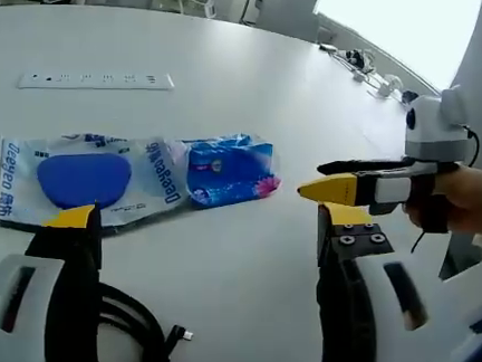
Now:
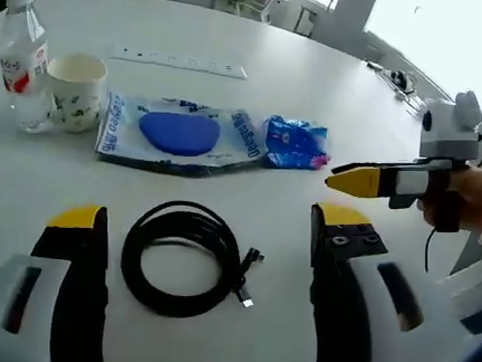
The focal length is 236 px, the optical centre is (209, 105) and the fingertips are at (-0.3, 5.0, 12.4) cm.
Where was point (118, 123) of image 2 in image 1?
[13, 178]
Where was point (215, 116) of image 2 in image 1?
[126, 151]
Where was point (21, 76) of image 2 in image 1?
out of view
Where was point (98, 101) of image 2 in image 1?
out of view
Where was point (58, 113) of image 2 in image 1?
out of view
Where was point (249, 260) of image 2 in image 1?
[174, 338]
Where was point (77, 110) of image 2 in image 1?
out of view
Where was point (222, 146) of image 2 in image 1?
[133, 193]
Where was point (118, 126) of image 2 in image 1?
[14, 182]
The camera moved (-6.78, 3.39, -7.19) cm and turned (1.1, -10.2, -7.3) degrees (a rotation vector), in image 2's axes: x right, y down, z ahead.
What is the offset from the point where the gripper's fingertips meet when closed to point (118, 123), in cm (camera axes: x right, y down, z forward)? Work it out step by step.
In image 1: (13, 178)
Lens distortion: too large to triangulate
Depth ≈ 28.4 cm
Right of the camera ≈ -11.5 cm
Down from the camera ≈ 2.3 cm
Offset = (right, down, depth) - fingertips = (-11.5, 2.3, 28.4) - (-0.3, 5.0, 12.4) = (-11.2, -2.7, 16.0) cm
If I closed now, would that point be between the fingertips? no
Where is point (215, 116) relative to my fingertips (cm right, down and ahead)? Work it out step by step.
In image 1: (126, 151)
Lens distortion: too large to triangulate
Depth ≈ 35.8 cm
Right of the camera = (x - centre x) * depth / focal length = (215 - 209) * 35.8 / 236 = 0.9 cm
Down from the camera = (y - centre y) * depth / focal length = (116 - 105) * 35.8 / 236 = 1.7 cm
Offset = (right, down, depth) - fingertips = (0.9, 1.7, 35.8) - (-0.3, 5.0, 12.4) = (1.2, -3.3, 23.4) cm
If I closed now, would that point be between the fingertips? no
